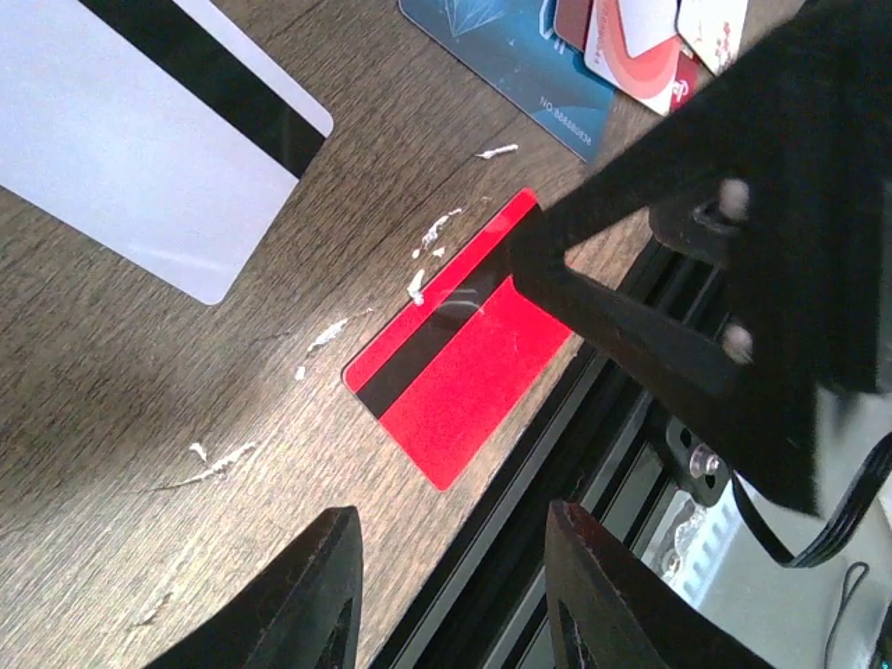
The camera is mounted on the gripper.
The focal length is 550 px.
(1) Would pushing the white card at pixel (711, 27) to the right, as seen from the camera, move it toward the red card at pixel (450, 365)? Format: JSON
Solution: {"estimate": "no"}
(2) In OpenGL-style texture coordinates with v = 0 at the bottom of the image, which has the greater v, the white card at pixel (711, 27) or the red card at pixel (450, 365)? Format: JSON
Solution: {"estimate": "the white card"}
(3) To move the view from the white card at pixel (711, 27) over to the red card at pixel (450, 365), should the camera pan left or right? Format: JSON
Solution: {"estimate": "left"}
